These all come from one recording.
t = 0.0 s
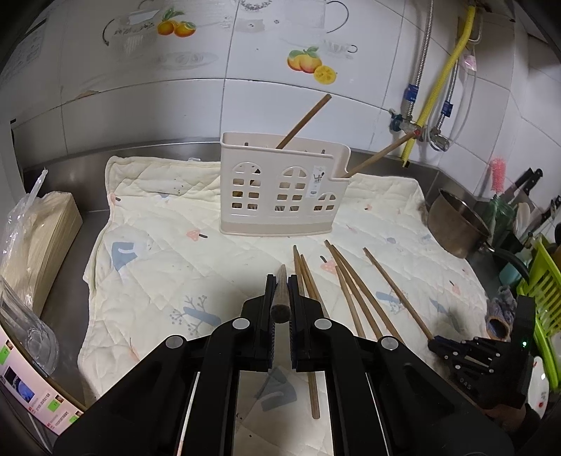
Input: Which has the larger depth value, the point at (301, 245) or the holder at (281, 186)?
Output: point at (301, 245)
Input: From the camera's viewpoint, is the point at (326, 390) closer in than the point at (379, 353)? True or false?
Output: False
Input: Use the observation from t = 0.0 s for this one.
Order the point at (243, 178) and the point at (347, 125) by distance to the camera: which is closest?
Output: point at (243, 178)
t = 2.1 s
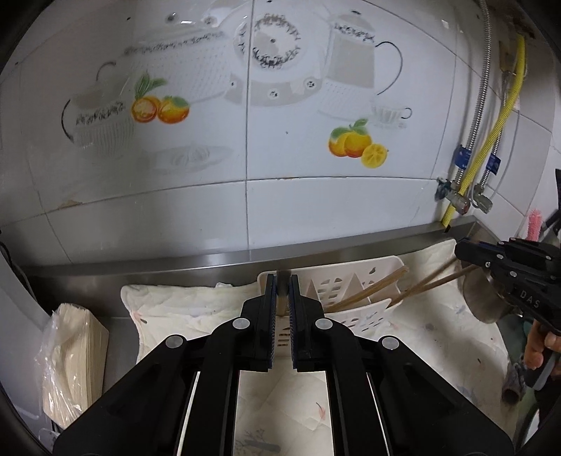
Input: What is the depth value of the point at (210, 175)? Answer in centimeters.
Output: 23.4
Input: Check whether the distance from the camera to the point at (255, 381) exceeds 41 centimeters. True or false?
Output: False
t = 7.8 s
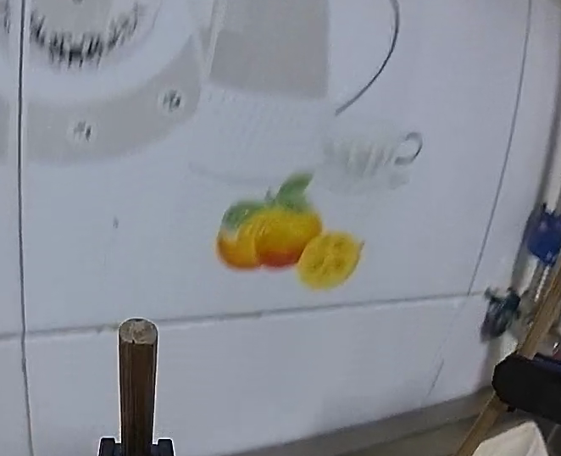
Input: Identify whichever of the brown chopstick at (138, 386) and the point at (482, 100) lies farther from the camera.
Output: point at (482, 100)
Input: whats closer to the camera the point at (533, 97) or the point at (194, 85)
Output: point at (194, 85)
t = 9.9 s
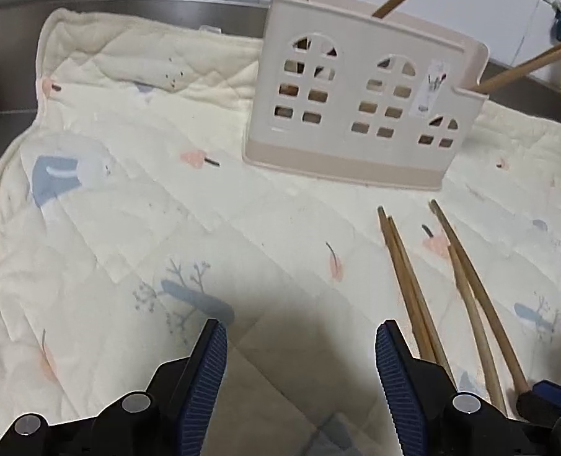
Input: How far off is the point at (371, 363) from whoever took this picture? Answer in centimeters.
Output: 20.5
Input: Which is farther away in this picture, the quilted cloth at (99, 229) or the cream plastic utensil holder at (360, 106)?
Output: cream plastic utensil holder
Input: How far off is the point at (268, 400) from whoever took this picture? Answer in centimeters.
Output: 18.0
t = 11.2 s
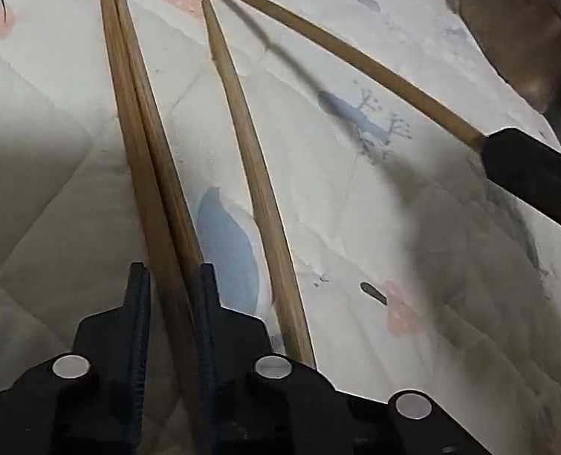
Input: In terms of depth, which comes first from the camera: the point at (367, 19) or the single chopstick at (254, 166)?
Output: single chopstick at (254, 166)
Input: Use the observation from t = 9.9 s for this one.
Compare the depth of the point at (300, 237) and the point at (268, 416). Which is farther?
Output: point at (300, 237)
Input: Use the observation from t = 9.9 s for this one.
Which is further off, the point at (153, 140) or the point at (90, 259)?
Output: point at (153, 140)
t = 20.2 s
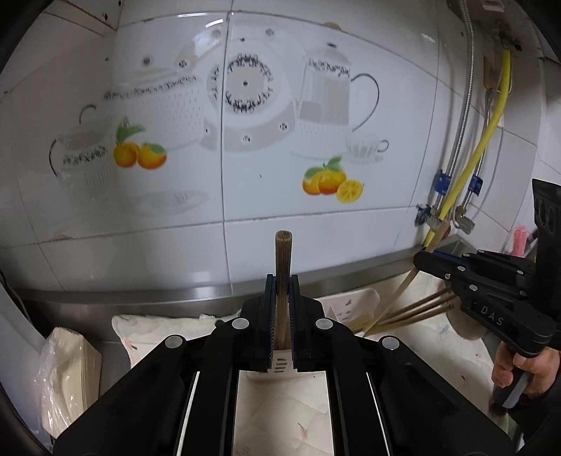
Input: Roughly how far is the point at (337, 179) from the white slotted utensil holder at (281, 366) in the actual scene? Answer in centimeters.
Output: 26.3
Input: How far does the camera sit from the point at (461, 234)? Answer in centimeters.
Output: 49.2
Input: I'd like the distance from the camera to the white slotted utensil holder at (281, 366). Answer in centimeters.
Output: 24.2
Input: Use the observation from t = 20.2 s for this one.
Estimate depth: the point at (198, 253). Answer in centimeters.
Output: 27.5
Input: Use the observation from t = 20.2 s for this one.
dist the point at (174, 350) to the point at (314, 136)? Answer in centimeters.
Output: 24.4
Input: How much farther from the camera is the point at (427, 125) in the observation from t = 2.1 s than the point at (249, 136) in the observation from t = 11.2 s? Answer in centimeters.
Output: 8.2
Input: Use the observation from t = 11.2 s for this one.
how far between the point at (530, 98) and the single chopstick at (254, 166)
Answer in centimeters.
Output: 35.5
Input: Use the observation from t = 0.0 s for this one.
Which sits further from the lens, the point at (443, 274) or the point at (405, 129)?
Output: point at (405, 129)
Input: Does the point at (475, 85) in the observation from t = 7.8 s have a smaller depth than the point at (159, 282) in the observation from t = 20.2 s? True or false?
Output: False
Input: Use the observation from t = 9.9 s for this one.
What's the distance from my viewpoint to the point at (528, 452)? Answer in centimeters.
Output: 5.8
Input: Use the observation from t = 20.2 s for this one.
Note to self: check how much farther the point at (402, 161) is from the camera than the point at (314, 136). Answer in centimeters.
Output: 5.9
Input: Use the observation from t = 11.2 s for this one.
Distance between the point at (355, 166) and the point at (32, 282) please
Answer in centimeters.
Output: 14.4
